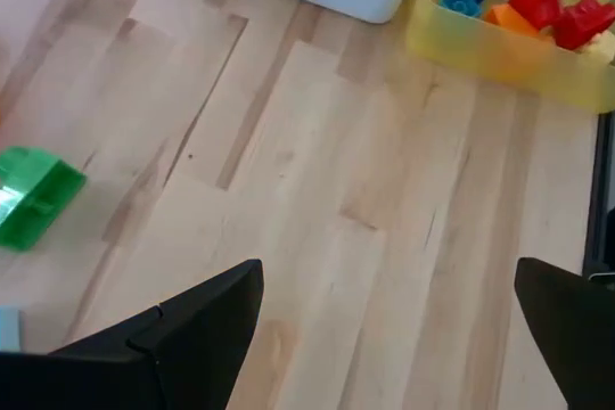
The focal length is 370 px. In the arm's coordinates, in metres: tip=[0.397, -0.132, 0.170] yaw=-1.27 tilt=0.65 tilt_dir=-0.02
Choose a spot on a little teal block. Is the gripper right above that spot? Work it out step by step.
Little teal block: at (10, 324)
Spot straight below the gripper: (317, 294)
Error right in the image ≈ -0.190 m
Error up in the image ≈ -0.021 m
Image right, in the arm's axes = (cos(yaw), sin(yaw)) = (cos(-1.27), sin(-1.27)) = (0.296, -0.955)
Image up, in the arm's axes = (-sin(yaw), cos(yaw)) = (0.955, 0.296)
Move = error right × image right + error up × image up = -0.190 × (0.296, -0.955) + (-0.021) × (0.955, 0.296) = (-0.076, 0.175) m
New position = tip + move = (0.397, -0.132) + (-0.076, 0.175) = (0.321, 0.043) m
Distance to move = √((-0.076)² + 0.175²) = 0.191 m
Lined up (within 0.02 m)? 0.191 ≥ 0.02, so no
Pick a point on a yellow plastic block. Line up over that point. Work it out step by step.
Yellow plastic block: at (603, 46)
Spot straight below the gripper: (317, 294)
Error right in the image ≈ 0.278 m
Error up in the image ≈ 0.246 m
Image right, in the arm's axes = (cos(yaw), sin(yaw)) = (cos(-1.27), sin(-1.27)) = (0.296, -0.955)
Image up, in the arm's axes = (-sin(yaw), cos(yaw)) = (0.955, 0.296)
Move = error right × image right + error up × image up = 0.278 × (0.296, -0.955) + 0.246 × (0.955, 0.296) = (0.317, -0.193) m
New position = tip + move = (0.397, -0.132) + (0.317, -0.193) = (0.714, -0.325) m
Distance to move = √(0.317² + (-0.193)²) = 0.371 m
Lined up before the move (within 0.02 m)? 0.371 ≥ 0.02, so no
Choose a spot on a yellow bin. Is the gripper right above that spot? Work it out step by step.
Yellow bin: at (453, 39)
Spot straight below the gripper: (317, 294)
Error right in the image ≈ 0.111 m
Error up in the image ≈ 0.223 m
Image right, in the arm's axes = (cos(yaw), sin(yaw)) = (cos(-1.27), sin(-1.27)) = (0.296, -0.955)
Image up, in the arm's axes = (-sin(yaw), cos(yaw)) = (0.955, 0.296)
Move = error right × image right + error up × image up = 0.111 × (0.296, -0.955) + 0.223 × (0.955, 0.296) = (0.246, -0.040) m
New position = tip + move = (0.397, -0.132) + (0.246, -0.040) = (0.643, -0.172) m
Distance to move = √(0.246² + (-0.040)²) = 0.249 m
Lined up (within 0.02 m)? 0.249 ≥ 0.02, so no
